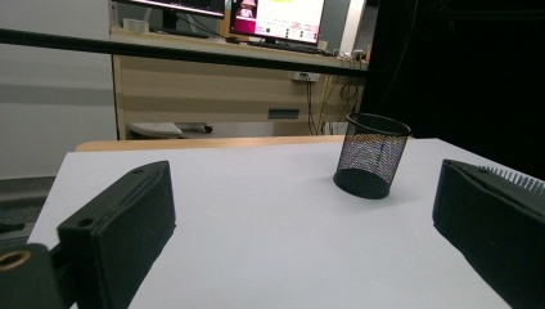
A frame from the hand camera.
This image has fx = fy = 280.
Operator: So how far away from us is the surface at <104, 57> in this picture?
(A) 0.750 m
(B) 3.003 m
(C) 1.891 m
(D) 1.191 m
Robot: D
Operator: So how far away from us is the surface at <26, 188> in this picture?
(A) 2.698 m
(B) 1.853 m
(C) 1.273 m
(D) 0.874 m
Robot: C
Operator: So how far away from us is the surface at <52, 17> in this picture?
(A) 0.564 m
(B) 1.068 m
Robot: B
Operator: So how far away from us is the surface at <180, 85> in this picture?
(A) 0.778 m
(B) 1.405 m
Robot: B
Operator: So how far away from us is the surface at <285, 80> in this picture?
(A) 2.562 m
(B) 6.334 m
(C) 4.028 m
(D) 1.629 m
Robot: D
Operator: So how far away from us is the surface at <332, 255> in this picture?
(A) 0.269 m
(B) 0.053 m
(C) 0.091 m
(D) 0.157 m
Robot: A
